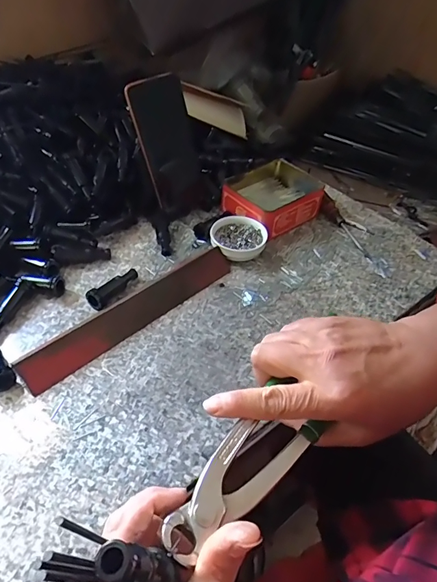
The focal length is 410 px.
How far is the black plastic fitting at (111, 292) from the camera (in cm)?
46.6
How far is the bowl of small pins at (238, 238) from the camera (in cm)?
53.0
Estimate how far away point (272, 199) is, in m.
0.57
